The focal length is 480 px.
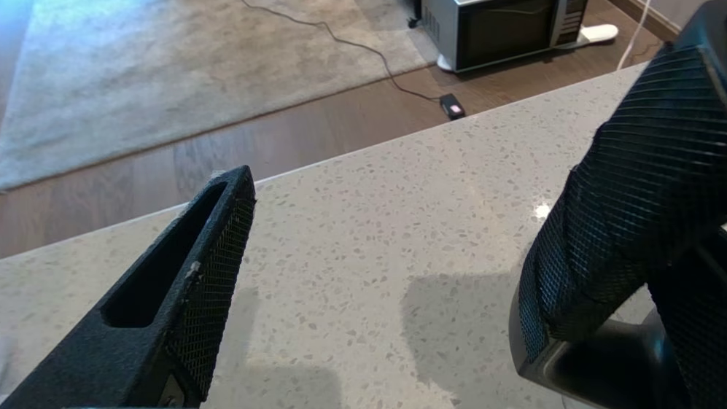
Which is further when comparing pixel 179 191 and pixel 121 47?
pixel 121 47

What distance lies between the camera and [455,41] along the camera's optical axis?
4.719 ft

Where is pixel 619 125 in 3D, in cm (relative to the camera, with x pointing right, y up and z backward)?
(5.0, 1.5, -8.8)

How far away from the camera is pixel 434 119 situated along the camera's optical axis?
1450 millimetres

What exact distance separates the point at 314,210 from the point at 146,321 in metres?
0.197

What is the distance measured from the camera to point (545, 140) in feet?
0.971

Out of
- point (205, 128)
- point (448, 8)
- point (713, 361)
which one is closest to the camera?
point (713, 361)

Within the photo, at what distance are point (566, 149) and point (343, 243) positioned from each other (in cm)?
15.2

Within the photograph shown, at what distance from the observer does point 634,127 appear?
0.273 feet

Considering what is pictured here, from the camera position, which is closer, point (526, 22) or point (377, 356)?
point (377, 356)

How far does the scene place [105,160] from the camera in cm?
156.2

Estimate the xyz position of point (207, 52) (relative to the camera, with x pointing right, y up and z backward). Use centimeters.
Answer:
(-60.0, 58.8, -184.5)

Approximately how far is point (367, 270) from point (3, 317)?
7.79 inches

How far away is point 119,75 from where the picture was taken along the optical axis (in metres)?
1.835

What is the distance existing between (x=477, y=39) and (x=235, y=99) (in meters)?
0.842

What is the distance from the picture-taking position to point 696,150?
6.9 centimetres

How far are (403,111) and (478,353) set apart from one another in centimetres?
132.7

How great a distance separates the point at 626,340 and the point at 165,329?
0.491ft

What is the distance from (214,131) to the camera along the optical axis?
158.0 centimetres

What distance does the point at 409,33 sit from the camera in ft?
5.686

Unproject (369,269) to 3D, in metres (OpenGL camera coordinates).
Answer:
(0.004, -0.035, -0.255)

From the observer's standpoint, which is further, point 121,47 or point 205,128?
point 121,47

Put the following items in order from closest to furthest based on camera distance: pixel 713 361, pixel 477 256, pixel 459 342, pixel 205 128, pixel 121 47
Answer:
1. pixel 713 361
2. pixel 459 342
3. pixel 477 256
4. pixel 205 128
5. pixel 121 47
